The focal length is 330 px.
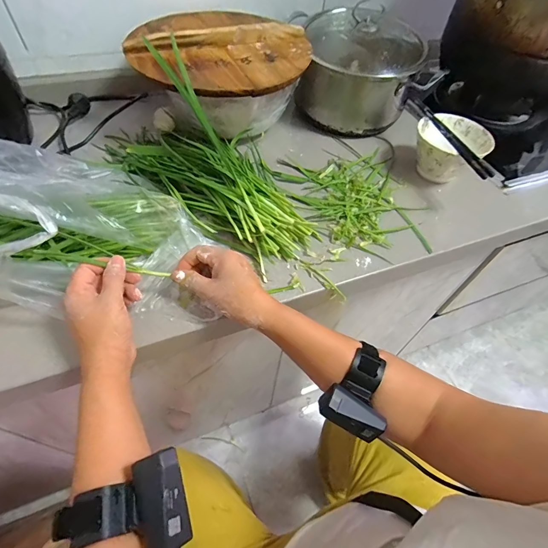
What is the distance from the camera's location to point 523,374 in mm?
1223

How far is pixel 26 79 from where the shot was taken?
0.626 metres

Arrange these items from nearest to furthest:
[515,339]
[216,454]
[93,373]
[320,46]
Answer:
[93,373] < [320,46] < [216,454] < [515,339]

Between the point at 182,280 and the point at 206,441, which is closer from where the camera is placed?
the point at 182,280

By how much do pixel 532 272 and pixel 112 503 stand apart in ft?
5.765

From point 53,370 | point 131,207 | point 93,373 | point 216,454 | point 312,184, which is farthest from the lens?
point 216,454

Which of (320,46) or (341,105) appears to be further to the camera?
(320,46)

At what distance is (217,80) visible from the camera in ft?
1.608

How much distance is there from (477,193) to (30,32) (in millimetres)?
855

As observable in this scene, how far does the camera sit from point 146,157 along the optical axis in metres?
0.543

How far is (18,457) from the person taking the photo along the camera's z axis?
57.6cm

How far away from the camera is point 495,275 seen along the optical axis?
149.7 cm

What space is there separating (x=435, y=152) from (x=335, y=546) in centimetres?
57.1

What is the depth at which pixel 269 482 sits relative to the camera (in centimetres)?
97.6

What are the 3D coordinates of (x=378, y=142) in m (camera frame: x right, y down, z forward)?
(0.203, -0.256, 0.650)

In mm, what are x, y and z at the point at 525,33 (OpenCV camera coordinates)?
(439, -421, 583)

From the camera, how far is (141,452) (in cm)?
31.3

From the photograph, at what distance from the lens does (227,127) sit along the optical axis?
0.607m

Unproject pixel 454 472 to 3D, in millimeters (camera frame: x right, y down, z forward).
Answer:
(191, 210, 352)

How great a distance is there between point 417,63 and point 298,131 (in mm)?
250

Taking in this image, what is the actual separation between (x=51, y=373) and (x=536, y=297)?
1.778 metres

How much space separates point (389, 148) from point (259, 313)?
466mm
